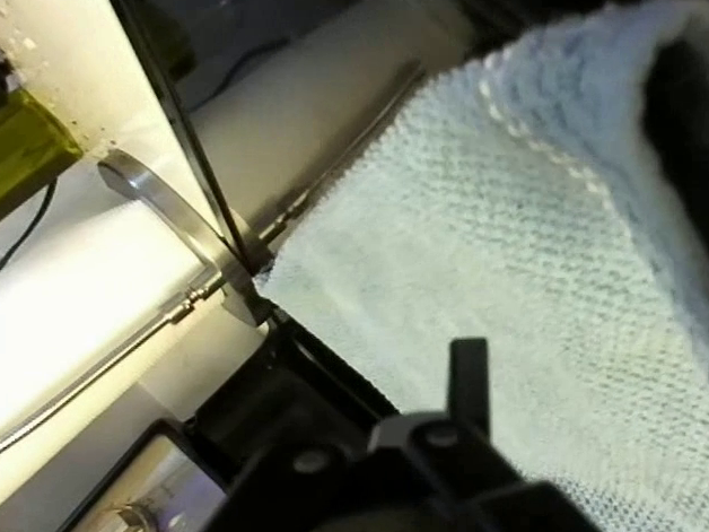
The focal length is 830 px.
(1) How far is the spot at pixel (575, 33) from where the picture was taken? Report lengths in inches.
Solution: ~6 inches
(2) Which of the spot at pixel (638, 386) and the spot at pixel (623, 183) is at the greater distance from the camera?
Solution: the spot at pixel (638, 386)
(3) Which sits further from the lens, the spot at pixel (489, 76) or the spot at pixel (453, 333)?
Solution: the spot at pixel (453, 333)
